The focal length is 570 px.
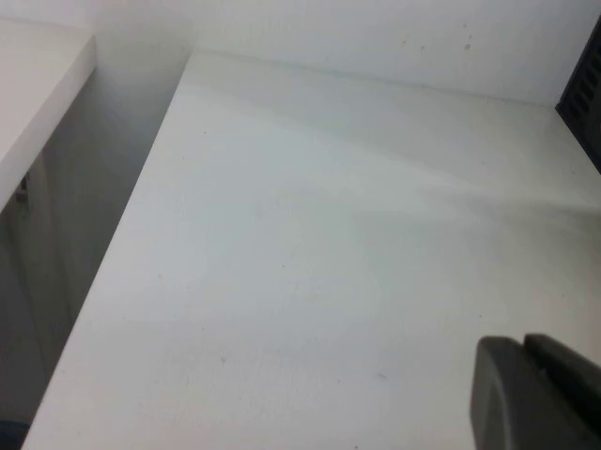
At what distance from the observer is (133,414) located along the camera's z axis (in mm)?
242

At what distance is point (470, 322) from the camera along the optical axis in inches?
12.97

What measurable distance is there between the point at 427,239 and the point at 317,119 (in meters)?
0.159

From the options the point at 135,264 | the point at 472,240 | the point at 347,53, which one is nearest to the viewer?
the point at 135,264

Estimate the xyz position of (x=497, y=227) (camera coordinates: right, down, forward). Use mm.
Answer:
(144, -4, 411)

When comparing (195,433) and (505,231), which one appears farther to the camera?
(505,231)

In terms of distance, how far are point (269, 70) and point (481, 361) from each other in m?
0.466

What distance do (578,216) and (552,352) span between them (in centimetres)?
38.5

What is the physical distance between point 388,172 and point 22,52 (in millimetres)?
313

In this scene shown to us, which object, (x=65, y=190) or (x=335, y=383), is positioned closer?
(x=335, y=383)

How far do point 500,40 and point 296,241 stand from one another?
335mm

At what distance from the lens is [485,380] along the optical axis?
10.5 cm

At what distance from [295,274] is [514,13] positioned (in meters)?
0.367

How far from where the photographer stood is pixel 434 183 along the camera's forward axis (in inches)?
17.43

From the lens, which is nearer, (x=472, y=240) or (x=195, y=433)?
(x=195, y=433)

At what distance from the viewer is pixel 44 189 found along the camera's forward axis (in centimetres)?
54.6

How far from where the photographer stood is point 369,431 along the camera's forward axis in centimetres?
26.2

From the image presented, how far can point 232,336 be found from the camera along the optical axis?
0.946 ft

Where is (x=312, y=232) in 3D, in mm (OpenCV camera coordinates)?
(10, 0, 367)

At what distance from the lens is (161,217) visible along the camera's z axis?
346 millimetres

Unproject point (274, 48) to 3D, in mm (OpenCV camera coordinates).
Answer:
(-21, -174, 535)

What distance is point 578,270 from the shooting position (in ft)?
1.270

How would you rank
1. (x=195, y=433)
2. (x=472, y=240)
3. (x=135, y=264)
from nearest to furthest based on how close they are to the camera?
(x=195, y=433), (x=135, y=264), (x=472, y=240)
